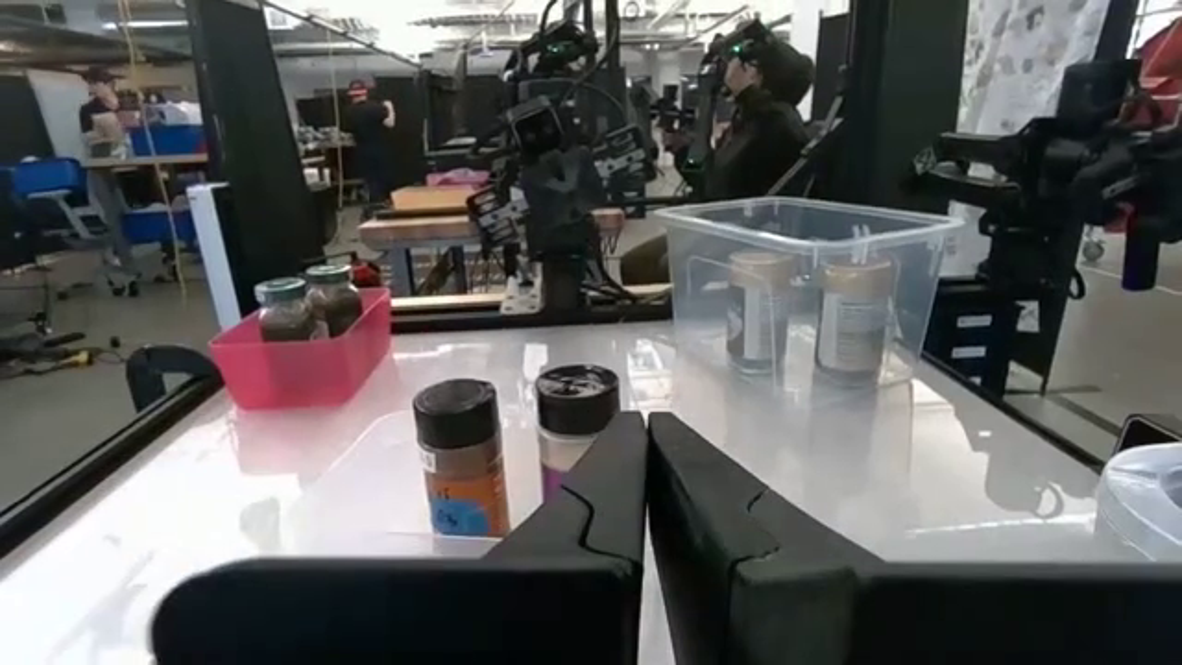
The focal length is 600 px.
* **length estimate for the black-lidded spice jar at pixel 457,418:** 8 centimetres
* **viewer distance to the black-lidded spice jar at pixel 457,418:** 31 centimetres
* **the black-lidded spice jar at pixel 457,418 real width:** 4 centimetres
